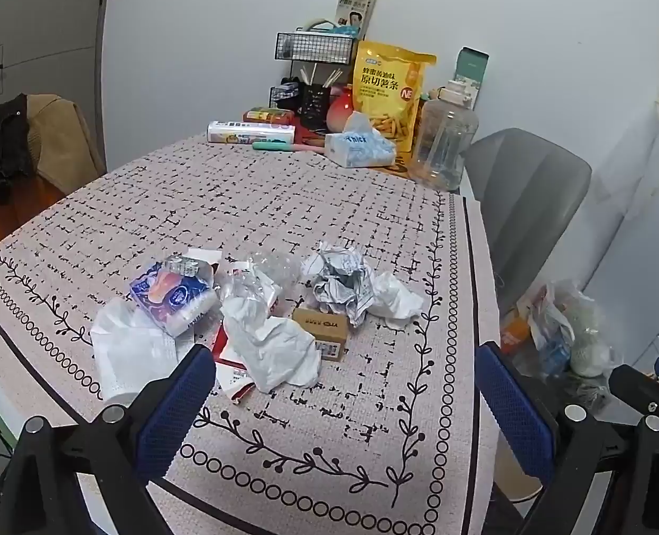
Input: Quick one: depth of the patterned tablecloth seen at [344, 213]?
(A) 11 centimeters
(B) 49 centimeters
(C) 23 centimeters
Output: B
Input: Is the tissue pack seen at [360, 147] nearer to the camera than the blue-and-white wrapper seen at [174, 295], or the other way round?
(A) the tissue pack
(B) the blue-and-white wrapper
Output: B
Input: Does the small brown cardboard box seen at [323, 332] lie beyond 60 centimeters of the camera?
(A) No
(B) Yes
Output: A
Input: Which is the closer of the two, the spot at [205, 191] or the spot at [290, 116]?
(A) the spot at [205, 191]
(B) the spot at [290, 116]
Output: A
